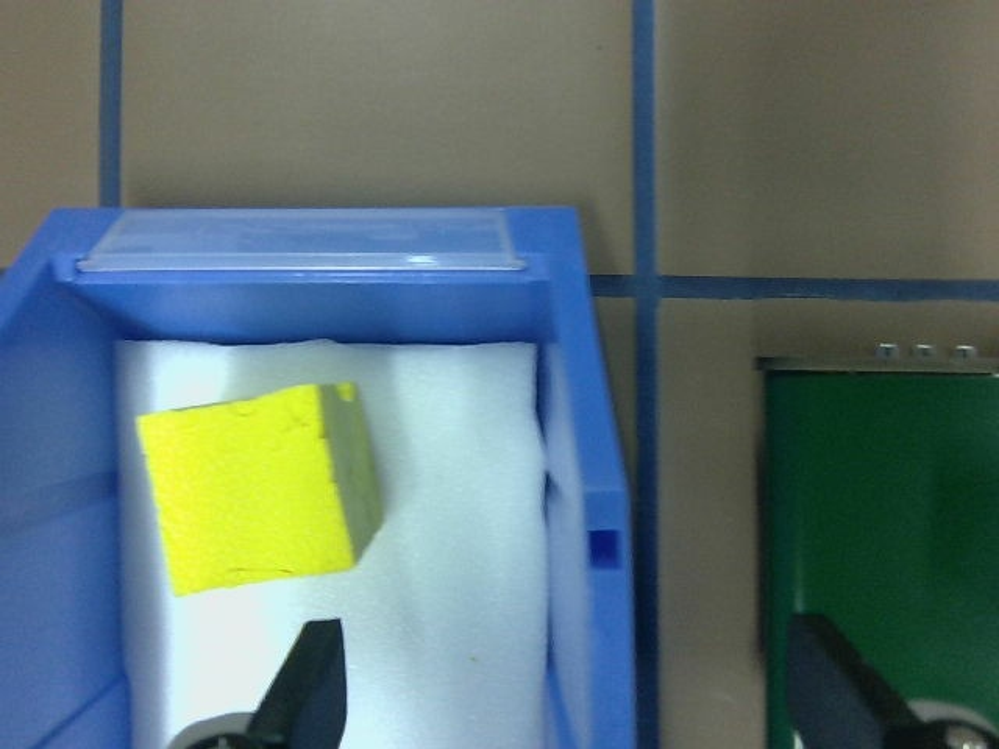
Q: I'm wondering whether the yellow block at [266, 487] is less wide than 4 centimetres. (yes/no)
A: no
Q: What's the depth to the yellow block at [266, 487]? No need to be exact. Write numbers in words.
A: twenty-three centimetres
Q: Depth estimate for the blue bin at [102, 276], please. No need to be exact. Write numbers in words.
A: twenty-five centimetres
